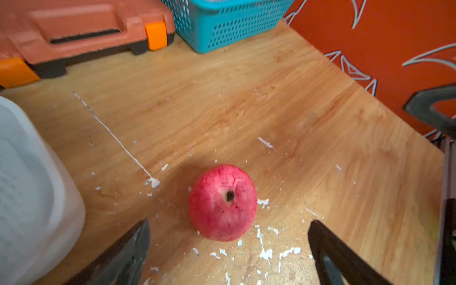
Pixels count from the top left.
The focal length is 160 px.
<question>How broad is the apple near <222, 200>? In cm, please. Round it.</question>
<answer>6 cm</answer>
